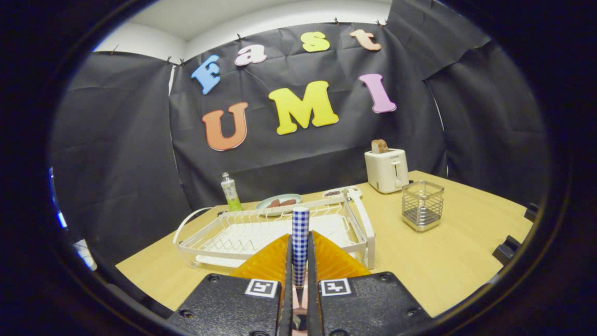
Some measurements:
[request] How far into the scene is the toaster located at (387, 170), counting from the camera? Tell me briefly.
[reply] Estimated at 54.9 centimeters.
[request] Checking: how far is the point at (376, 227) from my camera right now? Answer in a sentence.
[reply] It's about 35.7 centimeters away.
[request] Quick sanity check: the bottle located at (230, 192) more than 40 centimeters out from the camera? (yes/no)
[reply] yes
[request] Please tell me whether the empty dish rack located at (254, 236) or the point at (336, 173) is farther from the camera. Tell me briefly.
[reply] Farther: the point at (336, 173)
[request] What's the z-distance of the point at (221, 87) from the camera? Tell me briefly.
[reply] 88.8 centimeters from the camera.
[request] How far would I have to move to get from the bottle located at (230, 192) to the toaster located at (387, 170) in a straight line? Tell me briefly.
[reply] About 61.0 centimeters.
